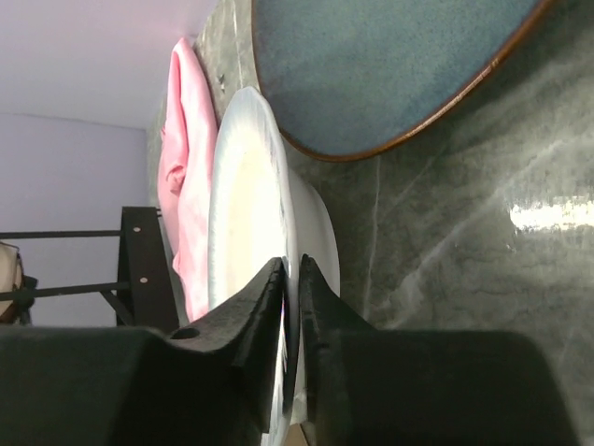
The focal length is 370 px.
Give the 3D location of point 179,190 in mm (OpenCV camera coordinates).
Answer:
(-146, -41, 459)

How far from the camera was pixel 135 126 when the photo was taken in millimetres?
818

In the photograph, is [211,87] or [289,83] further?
[211,87]

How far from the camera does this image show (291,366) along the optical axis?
0.12 metres

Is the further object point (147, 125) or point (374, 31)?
point (147, 125)

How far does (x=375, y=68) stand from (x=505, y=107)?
61 millimetres

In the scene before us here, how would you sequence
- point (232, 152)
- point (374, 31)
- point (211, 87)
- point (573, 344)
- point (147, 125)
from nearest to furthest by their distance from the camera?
point (573, 344) → point (374, 31) → point (232, 152) → point (211, 87) → point (147, 125)

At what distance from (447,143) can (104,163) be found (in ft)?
2.71

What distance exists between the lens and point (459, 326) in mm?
139

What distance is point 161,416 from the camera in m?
0.04

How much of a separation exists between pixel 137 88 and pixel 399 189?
584mm

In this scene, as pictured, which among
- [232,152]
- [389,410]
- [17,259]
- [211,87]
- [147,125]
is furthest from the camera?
[147,125]

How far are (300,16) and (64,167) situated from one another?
743mm

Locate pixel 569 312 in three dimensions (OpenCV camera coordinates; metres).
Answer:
(0.081, 0.027, 0.106)

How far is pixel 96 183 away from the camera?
2.617 ft

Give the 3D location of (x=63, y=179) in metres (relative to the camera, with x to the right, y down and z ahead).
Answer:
(-0.487, -0.092, 0.768)

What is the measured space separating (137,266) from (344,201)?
15.38 inches

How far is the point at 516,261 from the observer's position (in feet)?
0.39

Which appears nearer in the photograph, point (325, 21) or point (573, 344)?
point (573, 344)

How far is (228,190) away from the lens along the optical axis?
250 mm

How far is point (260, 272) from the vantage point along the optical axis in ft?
0.41

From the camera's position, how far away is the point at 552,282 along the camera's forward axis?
110 mm

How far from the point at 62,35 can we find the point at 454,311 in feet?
1.77
